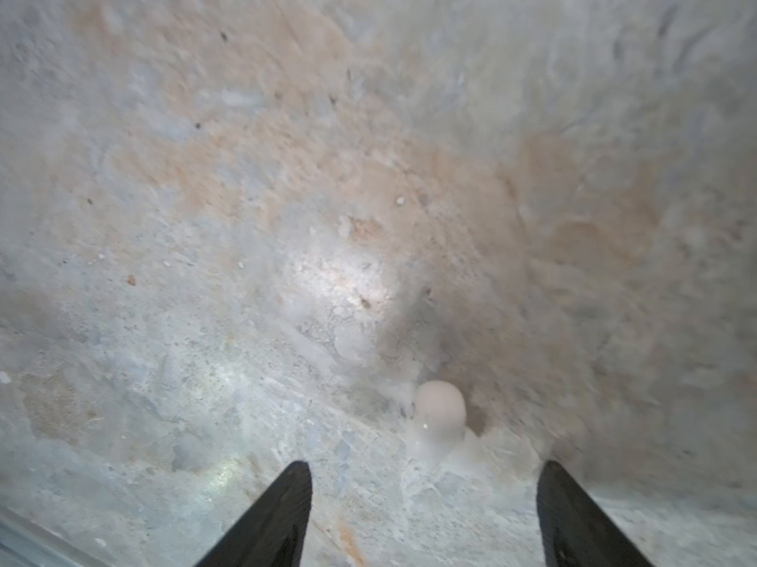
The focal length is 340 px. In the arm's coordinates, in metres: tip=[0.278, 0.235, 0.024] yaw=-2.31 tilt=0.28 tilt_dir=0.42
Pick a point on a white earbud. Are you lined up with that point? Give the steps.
White earbud: pixel (439, 407)
Spot straight below the gripper: (430, 445)
Gap right in the picture ≈ 0.004 m
Gap up in the picture ≈ 0.015 m
Picture right, in the arm's axes = (cos(yaw), sin(yaw)) = (cos(-2.31), sin(-2.31)) = (-0.674, -0.739)
Picture up, in the arm's axes = (-sin(yaw), cos(yaw)) = (0.739, -0.674)
Move = gap right * picture right + gap up * picture up = 0.004 * (-0.674, -0.739) + 0.015 * (0.739, -0.674) = (0.008, -0.013) m
Goal = tip + move = (0.278, 0.235) + (0.008, -0.013) = (0.286, 0.222) m
Distance to move = sqrt(0.008^2 + (-0.013)^2) = 0.015 m
Lined up (within 0.02 m)? 0.015 < 0.02, so yes
